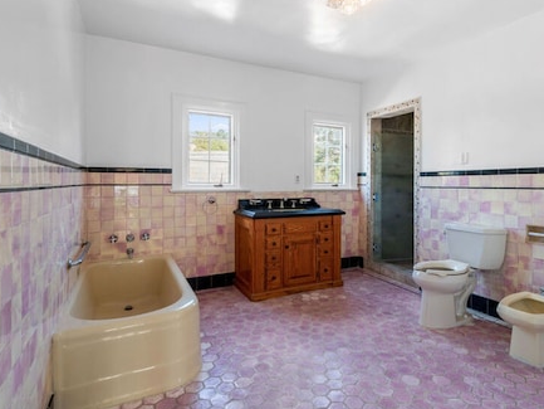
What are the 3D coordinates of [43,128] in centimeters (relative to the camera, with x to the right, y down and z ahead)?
(-102, -35, 158)

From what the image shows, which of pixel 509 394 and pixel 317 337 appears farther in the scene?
pixel 317 337

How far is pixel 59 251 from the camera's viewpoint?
197 cm

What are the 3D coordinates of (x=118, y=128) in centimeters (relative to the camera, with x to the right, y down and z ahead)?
(-144, -73, 327)

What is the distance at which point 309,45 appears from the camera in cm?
311

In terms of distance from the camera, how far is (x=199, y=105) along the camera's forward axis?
138 inches

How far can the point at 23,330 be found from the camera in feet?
4.26

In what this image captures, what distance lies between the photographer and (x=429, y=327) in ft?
8.41

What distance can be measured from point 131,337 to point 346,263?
9.50 feet

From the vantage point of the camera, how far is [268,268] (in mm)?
3282

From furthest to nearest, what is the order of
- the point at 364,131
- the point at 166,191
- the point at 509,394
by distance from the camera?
the point at 364,131 > the point at 166,191 > the point at 509,394

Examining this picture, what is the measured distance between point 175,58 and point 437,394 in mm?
3511

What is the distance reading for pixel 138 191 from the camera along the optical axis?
10.9 feet

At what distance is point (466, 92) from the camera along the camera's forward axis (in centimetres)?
285

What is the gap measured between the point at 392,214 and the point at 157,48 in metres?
3.41

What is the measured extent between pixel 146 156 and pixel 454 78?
3.09 m

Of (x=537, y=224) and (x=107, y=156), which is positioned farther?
(x=107, y=156)

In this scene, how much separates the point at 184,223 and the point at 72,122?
1.43 m

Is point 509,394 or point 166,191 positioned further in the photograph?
point 166,191

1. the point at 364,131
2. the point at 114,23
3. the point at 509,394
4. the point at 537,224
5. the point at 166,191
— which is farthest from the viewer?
the point at 364,131

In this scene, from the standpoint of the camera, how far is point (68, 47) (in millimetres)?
2179

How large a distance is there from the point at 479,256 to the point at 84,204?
3.40m

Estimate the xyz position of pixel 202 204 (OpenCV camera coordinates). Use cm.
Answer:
(-70, -2, 355)
